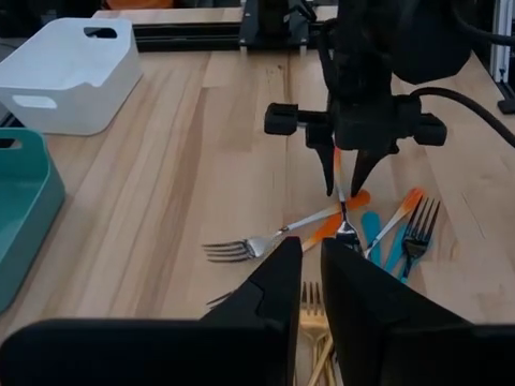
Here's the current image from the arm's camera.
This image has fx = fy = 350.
Prompt: If this photo were cut into a left photo and a right photo, which one, left or right, would the dark fork located at (421,226) mostly be missing from?
Response: left

Prompt: After flipping this image so top swaps with bottom, is the dark fork located at (421,226) on the right or left?
Response: right

